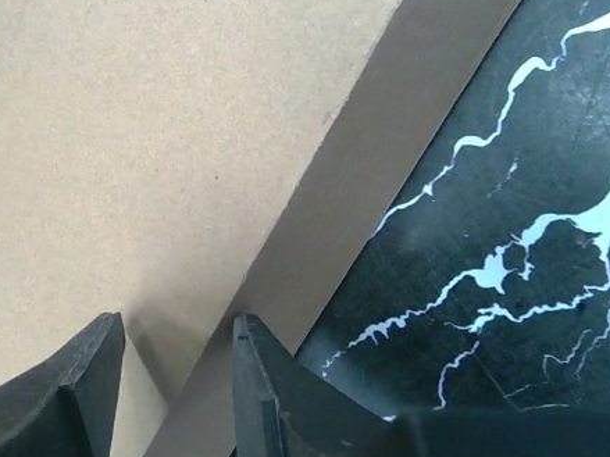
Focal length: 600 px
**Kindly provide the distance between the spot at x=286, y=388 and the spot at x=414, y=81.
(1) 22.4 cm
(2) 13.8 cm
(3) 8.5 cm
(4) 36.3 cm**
(3)

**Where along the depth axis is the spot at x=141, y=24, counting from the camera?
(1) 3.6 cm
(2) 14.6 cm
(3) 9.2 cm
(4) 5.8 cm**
(2)

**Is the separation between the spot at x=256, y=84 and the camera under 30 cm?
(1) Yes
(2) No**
(1)

